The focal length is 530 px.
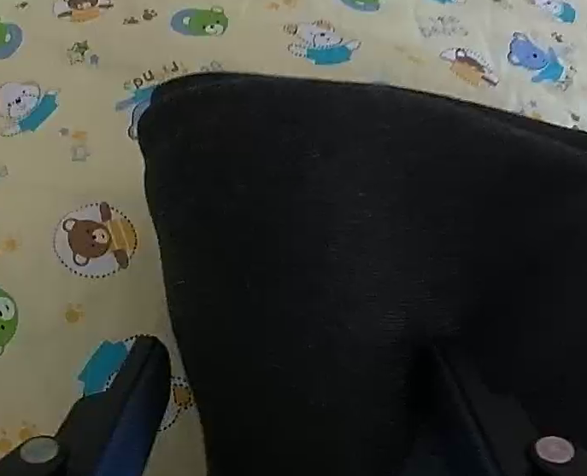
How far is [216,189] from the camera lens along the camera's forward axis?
0.114 metres

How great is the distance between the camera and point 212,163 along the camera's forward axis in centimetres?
11.5

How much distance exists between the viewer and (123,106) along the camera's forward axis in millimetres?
206

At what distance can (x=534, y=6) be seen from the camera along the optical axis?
273mm

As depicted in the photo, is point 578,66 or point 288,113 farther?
point 578,66

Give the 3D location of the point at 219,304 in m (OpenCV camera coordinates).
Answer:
(-0.016, 0.014, 0.110)

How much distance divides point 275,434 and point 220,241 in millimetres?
42

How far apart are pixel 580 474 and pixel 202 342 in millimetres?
78

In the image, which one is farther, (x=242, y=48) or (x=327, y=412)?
(x=242, y=48)

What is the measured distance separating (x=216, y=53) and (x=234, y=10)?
0.032m

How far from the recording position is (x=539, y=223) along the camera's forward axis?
12.5 centimetres

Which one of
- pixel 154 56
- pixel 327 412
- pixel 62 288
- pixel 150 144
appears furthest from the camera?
pixel 154 56

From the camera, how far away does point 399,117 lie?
4.88 inches

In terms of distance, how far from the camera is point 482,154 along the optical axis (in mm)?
127

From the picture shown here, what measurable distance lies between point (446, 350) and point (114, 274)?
11.3 cm

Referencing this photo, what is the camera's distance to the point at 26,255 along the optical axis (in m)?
0.169

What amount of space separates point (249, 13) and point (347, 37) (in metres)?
0.050

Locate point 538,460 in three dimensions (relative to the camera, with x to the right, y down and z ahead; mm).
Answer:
(38, 35, 70)

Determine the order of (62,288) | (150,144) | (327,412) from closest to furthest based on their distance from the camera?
(327,412)
(150,144)
(62,288)

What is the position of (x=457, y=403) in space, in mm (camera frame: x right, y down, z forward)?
(30, 31, 90)

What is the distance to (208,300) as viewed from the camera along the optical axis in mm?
111

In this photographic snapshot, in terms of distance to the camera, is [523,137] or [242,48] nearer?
[523,137]

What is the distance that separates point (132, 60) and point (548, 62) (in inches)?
8.53
